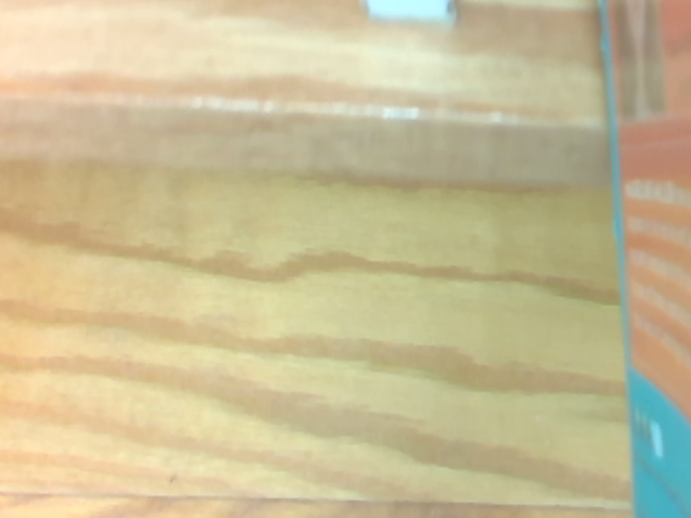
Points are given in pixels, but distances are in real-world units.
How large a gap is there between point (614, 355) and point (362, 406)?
0.102 metres

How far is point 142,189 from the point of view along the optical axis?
55.8 centimetres

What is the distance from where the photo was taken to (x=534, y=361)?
0.526m

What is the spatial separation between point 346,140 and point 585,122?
0.034 metres

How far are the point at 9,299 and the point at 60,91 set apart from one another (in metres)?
0.367

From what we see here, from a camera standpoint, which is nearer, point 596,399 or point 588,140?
point 588,140

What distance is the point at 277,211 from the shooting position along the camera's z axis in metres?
0.553

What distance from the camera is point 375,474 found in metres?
0.511

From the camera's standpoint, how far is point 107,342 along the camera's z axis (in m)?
0.534

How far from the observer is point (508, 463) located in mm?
511

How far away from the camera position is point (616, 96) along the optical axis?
18.0 centimetres

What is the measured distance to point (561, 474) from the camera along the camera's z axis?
0.509 m

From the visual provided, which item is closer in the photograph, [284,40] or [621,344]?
[284,40]

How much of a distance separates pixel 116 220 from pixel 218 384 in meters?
0.082

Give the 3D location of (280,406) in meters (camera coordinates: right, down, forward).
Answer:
(-0.025, 0.057, 0.522)

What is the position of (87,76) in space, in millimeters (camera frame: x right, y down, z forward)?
(-35, -25, 188)

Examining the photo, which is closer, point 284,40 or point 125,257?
point 284,40

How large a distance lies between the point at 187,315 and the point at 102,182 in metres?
0.069

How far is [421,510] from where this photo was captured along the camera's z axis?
505 millimetres

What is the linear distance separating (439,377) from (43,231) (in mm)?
169

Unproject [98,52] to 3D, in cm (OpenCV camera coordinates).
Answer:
(-3.4, -2.9, 19.0)
